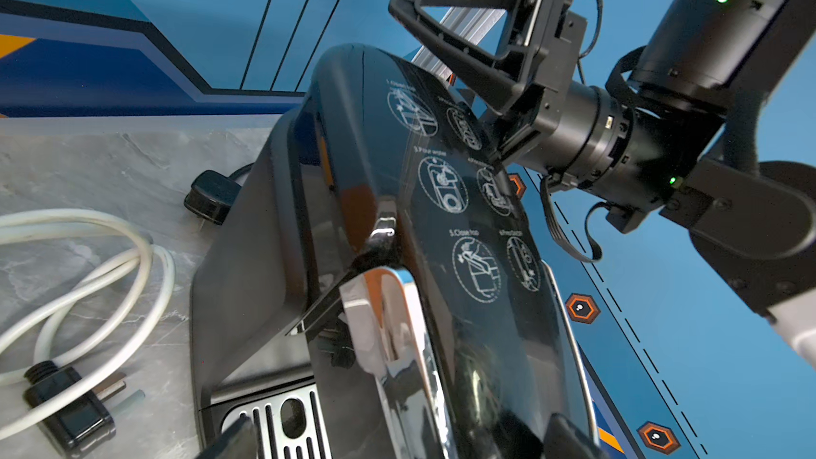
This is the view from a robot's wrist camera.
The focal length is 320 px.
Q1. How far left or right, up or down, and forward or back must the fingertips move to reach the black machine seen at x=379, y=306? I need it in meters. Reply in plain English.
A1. Roughly 0.007 metres to the left, 0.031 metres up and 0.016 metres forward.

